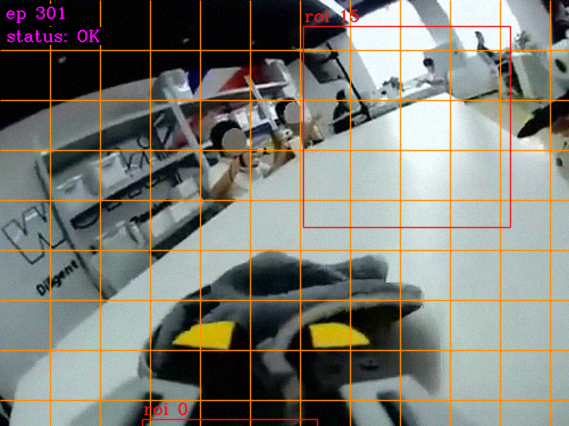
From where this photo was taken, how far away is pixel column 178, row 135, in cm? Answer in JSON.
{"estimate_cm": 292.8}

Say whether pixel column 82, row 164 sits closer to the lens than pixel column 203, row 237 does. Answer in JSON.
{"estimate": false}

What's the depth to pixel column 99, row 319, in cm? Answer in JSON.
{"estimate_cm": 59.7}

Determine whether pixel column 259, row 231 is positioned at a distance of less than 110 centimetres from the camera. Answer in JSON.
{"estimate": true}

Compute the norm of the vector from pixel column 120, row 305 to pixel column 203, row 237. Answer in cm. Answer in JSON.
{"estimate_cm": 39.8}

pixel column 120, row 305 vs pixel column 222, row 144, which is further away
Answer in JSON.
{"estimate": "pixel column 222, row 144"}

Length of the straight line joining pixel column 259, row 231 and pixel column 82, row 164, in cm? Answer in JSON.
{"estimate_cm": 242.6}

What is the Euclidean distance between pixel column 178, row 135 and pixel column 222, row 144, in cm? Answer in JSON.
{"estimate_cm": 168.8}

